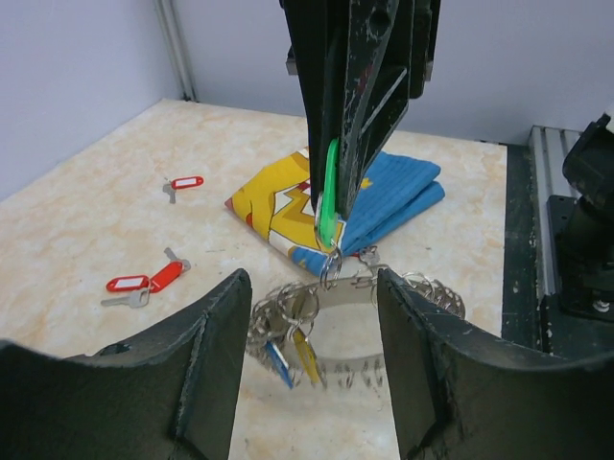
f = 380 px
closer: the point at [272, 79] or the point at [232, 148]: The point at [232, 148].
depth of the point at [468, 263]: 43.3cm.
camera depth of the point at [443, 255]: 44.3cm.
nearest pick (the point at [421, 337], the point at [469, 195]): The point at [421, 337].
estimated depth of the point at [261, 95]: 81.8cm.
